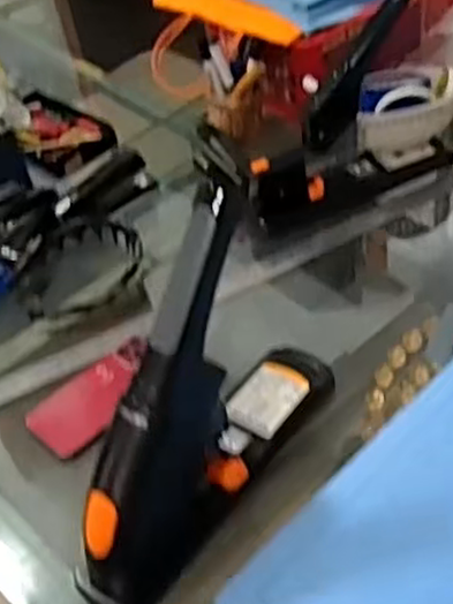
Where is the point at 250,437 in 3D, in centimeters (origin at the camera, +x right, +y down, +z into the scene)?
(2.5, 13.5, 83.1)

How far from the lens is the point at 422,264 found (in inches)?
84.85

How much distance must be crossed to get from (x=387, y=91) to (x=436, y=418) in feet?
1.60

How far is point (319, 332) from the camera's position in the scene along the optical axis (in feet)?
7.20

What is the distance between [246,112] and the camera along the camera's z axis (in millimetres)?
1202

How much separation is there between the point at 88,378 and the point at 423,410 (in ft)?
1.22

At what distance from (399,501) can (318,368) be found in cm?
17.9

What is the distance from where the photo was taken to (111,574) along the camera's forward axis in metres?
0.74

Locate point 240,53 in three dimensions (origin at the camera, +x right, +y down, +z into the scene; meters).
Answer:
(0.022, -0.352, 1.193)

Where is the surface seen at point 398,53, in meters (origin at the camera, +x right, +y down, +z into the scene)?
(0.267, -0.384, 1.283)

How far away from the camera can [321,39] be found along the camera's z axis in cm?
117.0

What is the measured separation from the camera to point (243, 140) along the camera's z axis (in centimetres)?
121.5

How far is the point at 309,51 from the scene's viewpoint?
1.17 meters

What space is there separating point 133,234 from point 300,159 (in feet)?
0.78

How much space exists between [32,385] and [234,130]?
479mm

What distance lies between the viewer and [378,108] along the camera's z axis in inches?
42.92

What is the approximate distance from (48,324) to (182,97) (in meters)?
0.44

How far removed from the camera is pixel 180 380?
0.69 m
